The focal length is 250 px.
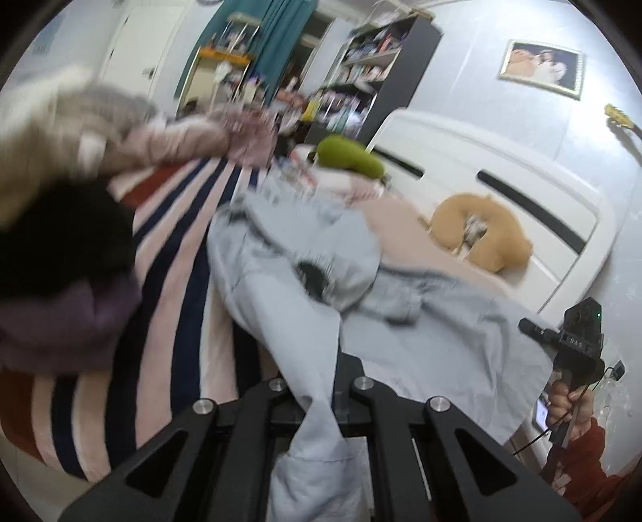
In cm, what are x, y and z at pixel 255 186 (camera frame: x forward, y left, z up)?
(80.0, 22.3, 29.5)

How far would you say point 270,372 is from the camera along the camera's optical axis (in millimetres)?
268

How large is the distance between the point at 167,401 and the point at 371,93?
6.816 feet

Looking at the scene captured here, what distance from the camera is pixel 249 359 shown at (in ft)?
0.895

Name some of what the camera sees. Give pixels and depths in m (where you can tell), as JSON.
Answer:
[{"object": "bed", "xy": [173, 249], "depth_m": 0.373}, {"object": "red sleeve", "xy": [582, 474]}]

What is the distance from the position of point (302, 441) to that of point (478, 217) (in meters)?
0.889

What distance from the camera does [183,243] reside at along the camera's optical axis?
400 millimetres

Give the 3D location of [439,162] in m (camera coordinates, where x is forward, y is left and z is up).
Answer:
(0.987, -0.573, 0.523)

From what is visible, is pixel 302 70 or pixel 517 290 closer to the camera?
pixel 517 290

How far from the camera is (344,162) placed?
41.98 inches

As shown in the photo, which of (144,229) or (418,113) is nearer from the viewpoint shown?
(144,229)

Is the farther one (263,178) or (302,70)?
(302,70)

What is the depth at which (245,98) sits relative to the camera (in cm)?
215.1

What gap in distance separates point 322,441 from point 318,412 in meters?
0.011

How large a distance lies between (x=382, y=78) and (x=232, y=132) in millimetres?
1212

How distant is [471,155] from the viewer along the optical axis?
2.750 ft

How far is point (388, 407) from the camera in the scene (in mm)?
69

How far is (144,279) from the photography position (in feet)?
0.960
